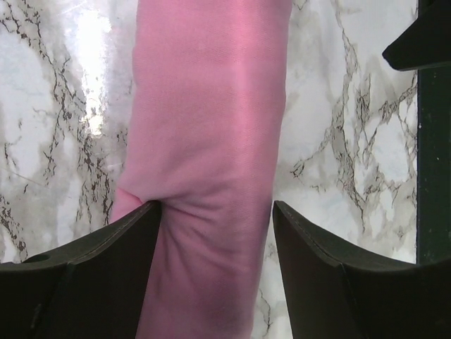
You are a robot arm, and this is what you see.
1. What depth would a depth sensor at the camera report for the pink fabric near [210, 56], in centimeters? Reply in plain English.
Seen from the camera, the pink fabric near [210, 56] lies at a depth of 11.8 cm.
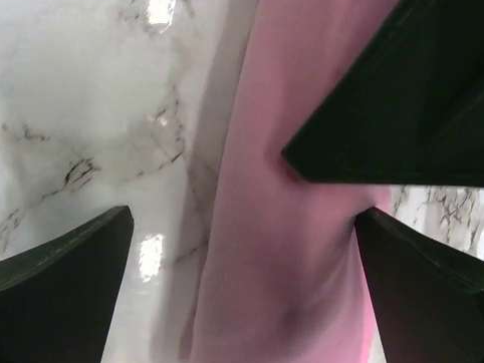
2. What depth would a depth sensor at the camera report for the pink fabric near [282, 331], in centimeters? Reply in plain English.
Seen from the camera, the pink fabric near [282, 331] lies at a depth of 13.2 cm.
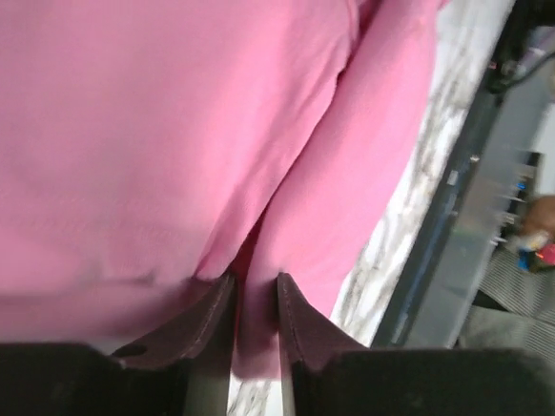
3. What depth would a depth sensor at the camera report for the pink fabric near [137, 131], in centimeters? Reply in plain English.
Seen from the camera, the pink fabric near [137, 131] lies at a depth of 10.4 cm.
